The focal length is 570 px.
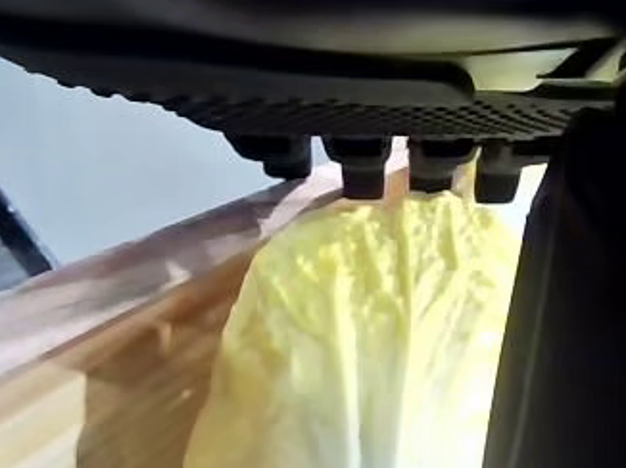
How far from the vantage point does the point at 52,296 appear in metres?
0.124

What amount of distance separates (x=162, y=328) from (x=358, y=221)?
0.164 feet

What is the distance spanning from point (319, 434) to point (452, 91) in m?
0.071

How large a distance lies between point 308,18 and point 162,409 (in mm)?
106

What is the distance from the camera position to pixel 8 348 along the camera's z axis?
0.375 feet

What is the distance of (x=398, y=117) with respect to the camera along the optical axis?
7.5cm

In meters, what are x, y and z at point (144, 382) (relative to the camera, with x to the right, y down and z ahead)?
(-0.036, 0.033, 0.131)

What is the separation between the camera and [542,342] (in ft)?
0.174

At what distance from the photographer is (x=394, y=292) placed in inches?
4.72

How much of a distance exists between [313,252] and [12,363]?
5.9 cm

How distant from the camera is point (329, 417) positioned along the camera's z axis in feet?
0.346

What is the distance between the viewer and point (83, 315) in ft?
0.408

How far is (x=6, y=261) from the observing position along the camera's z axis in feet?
3.050

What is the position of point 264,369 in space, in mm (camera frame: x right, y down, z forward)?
(-9, 27, 115)

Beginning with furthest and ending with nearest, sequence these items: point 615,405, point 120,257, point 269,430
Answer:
point 120,257 → point 269,430 → point 615,405

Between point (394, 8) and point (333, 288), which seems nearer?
point (394, 8)

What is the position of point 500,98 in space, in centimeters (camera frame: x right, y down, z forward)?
(2.1, -1.5, 6.1)

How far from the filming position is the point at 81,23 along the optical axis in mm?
55

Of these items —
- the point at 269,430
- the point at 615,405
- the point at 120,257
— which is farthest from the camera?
the point at 120,257

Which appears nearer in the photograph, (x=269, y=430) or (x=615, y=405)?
(x=615, y=405)

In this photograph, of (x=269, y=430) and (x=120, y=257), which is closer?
(x=269, y=430)

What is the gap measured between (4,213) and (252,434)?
3.211 ft

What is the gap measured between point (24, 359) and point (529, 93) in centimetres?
10.2
